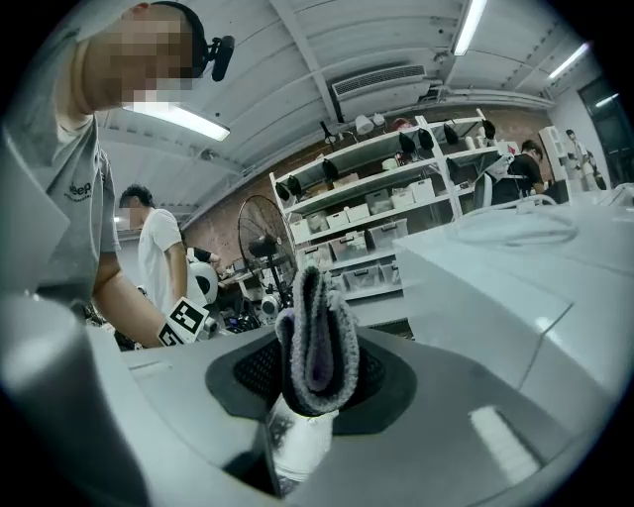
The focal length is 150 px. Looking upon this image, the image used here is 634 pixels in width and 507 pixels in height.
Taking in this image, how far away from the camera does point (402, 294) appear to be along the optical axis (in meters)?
1.587

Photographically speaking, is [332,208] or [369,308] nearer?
[369,308]

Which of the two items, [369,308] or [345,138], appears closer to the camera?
[369,308]

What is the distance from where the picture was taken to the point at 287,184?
166.6 centimetres

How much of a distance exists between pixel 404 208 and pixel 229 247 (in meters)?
3.309

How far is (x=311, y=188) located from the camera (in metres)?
1.797

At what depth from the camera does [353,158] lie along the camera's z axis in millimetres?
1686

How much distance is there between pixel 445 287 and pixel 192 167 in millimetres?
3263

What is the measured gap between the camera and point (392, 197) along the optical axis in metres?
1.449

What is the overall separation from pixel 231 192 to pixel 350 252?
2.740 m

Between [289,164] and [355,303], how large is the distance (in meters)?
2.386

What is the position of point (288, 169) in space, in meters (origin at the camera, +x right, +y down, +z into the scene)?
(-0.493, -1.362, 2.325)

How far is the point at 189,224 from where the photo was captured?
10.911 ft

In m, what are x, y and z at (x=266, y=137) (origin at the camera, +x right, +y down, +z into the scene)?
(-0.831, -1.846, 2.020)

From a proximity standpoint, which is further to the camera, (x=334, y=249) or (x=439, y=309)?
(x=334, y=249)

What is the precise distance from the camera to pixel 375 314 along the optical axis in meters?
1.515

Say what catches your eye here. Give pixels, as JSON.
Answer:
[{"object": "folded purple cloth", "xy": [318, 341]}, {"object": "white microwave", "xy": [514, 288]}]

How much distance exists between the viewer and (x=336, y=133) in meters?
1.967
